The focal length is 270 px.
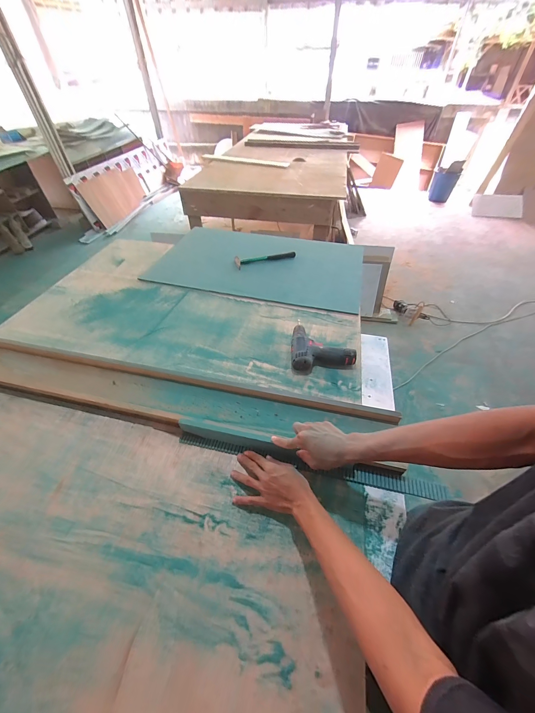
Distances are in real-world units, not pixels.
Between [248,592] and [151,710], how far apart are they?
179 millimetres

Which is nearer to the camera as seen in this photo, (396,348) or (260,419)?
(260,419)

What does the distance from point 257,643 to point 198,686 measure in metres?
0.095

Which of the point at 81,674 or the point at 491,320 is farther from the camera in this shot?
the point at 491,320

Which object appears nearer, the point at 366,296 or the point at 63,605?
the point at 63,605

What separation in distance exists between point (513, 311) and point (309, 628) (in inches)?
102.50

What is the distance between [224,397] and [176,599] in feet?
1.308

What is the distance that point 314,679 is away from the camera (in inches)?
15.49

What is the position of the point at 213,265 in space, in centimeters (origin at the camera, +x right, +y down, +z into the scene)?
(-23.7, -39.9, 117.8)

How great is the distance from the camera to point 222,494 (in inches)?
22.23

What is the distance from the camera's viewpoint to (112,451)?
62.3 centimetres

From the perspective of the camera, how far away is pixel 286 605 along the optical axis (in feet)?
1.474

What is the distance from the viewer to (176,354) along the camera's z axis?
0.833m

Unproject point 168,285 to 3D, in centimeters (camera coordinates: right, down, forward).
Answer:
(-39.2, -28.3, 107.3)

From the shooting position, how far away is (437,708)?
0.686 ft

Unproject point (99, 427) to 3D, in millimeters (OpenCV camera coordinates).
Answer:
(-414, 174, 665)

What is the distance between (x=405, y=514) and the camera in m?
0.540

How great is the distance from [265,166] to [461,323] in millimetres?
1976

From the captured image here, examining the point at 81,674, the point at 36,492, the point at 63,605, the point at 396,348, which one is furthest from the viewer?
the point at 396,348

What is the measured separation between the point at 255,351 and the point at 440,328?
1780mm

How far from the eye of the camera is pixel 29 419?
2.235ft

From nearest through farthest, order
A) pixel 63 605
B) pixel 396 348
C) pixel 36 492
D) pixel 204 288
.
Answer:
pixel 63 605, pixel 36 492, pixel 204 288, pixel 396 348

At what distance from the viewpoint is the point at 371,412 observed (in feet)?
2.145
